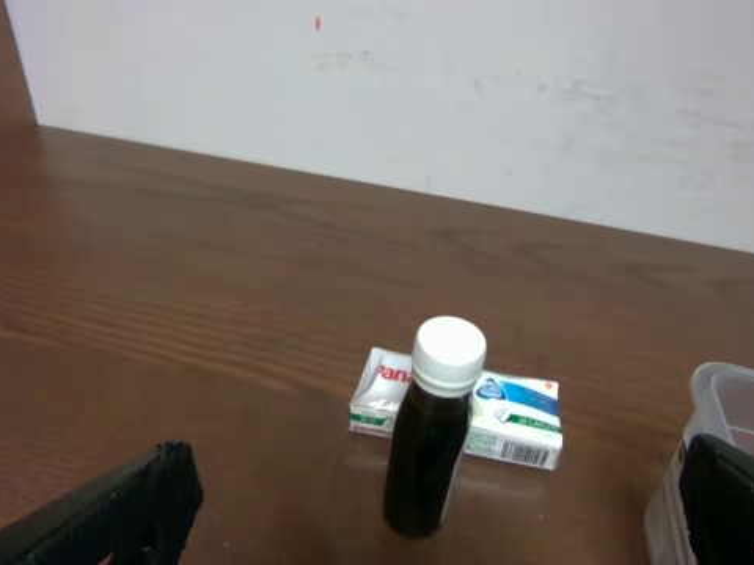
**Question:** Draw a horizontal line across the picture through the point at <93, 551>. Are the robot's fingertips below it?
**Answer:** no

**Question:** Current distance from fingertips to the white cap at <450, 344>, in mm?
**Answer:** 115 mm

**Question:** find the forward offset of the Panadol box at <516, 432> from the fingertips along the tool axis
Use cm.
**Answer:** 14.6 cm

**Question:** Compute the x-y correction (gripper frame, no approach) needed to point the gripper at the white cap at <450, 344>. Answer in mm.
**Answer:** right: 10 mm and down: 42 mm

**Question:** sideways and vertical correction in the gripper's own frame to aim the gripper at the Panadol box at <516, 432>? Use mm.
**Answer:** right: 50 mm and down: 125 mm

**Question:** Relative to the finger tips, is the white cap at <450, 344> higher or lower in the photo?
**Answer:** higher

